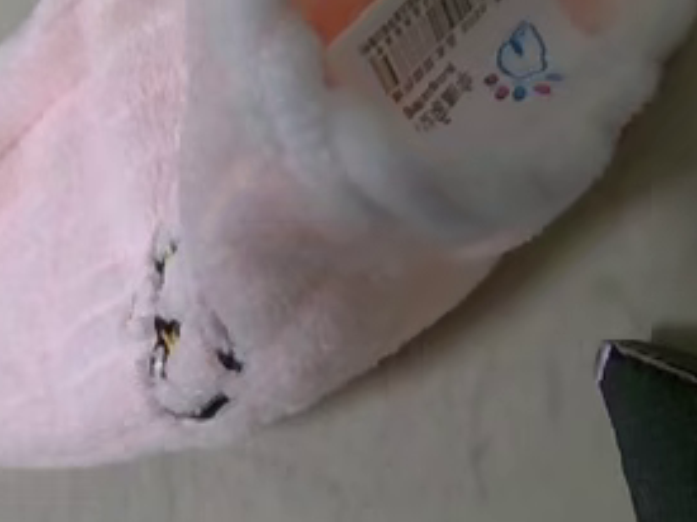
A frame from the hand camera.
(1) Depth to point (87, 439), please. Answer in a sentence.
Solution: From the lens, point (87, 439) is about 19.7 centimetres away.
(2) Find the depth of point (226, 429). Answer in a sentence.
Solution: The depth of point (226, 429) is 15.2 centimetres.
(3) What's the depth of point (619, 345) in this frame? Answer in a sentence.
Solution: The scene depth at point (619, 345) is 10.3 centimetres.
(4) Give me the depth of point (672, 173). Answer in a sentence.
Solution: Point (672, 173) appears at a camera distance of 10.5 centimetres.
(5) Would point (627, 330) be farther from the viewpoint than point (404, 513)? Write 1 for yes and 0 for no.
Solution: 0
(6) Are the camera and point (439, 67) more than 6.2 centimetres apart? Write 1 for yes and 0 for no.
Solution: 1
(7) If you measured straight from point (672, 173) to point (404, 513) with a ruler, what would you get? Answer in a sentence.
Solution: Point (672, 173) and point (404, 513) sit about 5.7 centimetres from each other.
